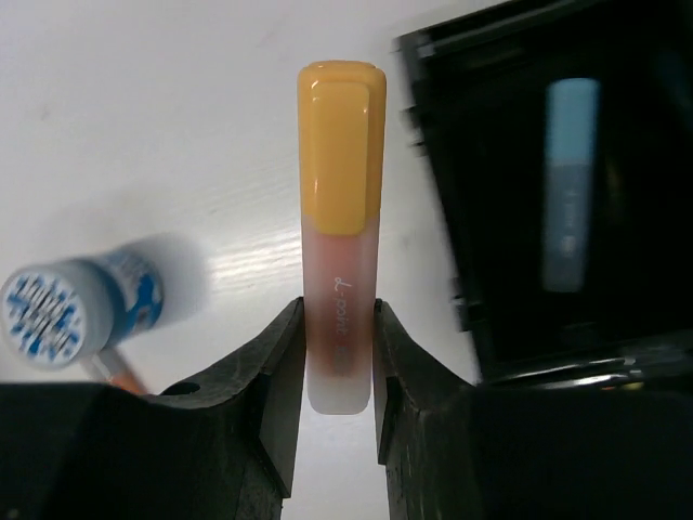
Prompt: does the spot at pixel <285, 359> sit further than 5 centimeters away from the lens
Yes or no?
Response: Yes

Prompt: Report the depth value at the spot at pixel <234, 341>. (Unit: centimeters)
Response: 30.2

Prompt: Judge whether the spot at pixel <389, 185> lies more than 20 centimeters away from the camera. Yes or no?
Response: Yes

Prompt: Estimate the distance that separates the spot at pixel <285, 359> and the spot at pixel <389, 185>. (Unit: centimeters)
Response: 18.7

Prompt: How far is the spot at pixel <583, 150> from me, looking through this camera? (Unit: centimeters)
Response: 23.1

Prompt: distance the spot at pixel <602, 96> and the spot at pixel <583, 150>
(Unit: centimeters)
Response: 3.0

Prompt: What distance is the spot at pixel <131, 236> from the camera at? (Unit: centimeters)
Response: 30.6

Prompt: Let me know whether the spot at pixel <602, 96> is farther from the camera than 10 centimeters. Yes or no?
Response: Yes

